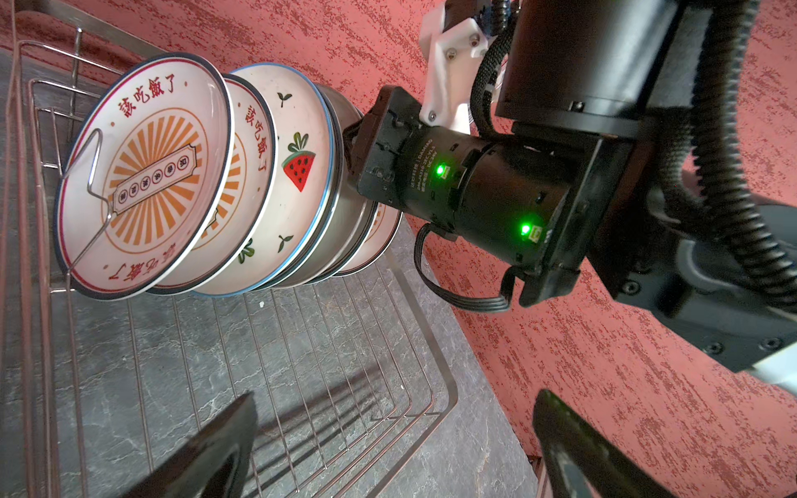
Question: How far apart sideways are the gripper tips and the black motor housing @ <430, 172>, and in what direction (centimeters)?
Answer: right by 2.1 centimeters

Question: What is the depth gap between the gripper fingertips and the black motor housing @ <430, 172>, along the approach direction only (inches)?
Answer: 4.1 inches

